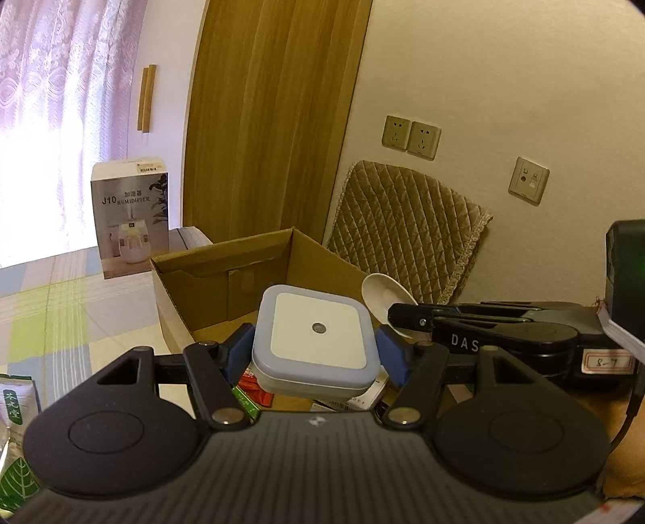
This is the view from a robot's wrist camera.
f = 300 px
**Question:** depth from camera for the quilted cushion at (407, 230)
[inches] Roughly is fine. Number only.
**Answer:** 29

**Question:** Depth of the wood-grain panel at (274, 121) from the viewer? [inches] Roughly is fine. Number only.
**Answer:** 27

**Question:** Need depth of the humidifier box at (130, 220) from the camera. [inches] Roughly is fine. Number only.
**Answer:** 16

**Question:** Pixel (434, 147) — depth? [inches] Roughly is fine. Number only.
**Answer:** 27

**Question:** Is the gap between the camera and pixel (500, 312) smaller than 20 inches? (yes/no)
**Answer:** Yes.

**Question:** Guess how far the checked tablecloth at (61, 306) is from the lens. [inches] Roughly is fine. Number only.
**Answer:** 13

